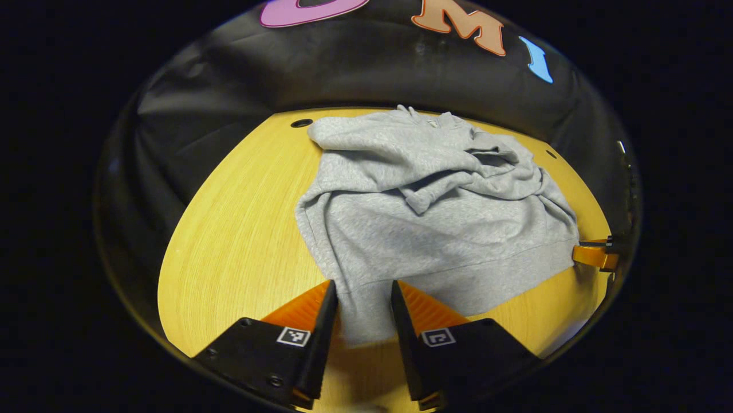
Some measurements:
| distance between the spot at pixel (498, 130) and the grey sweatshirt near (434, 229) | 52.9 cm |
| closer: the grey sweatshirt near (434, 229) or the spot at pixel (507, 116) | the grey sweatshirt near (434, 229) |
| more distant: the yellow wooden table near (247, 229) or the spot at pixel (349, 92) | the spot at pixel (349, 92) |
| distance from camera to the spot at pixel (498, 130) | 41.9 cm |
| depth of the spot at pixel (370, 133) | 21.9 cm |
